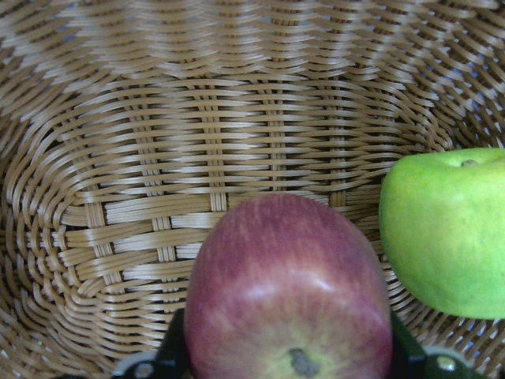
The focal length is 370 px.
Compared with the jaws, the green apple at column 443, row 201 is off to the right.
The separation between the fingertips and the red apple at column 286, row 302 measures 53 millimetres.
